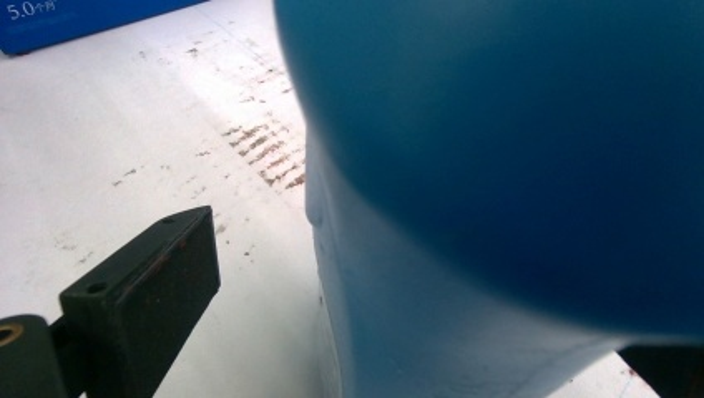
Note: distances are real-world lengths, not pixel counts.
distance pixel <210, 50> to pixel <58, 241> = 19.9 centimeters
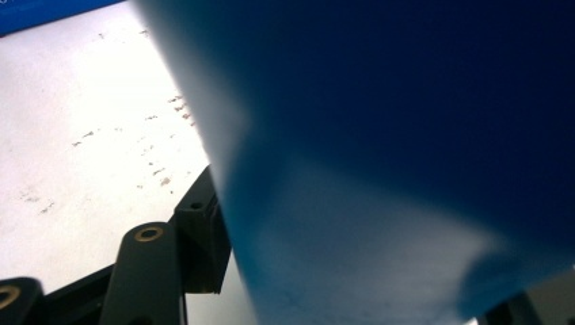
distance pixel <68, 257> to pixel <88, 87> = 15.2 centimeters
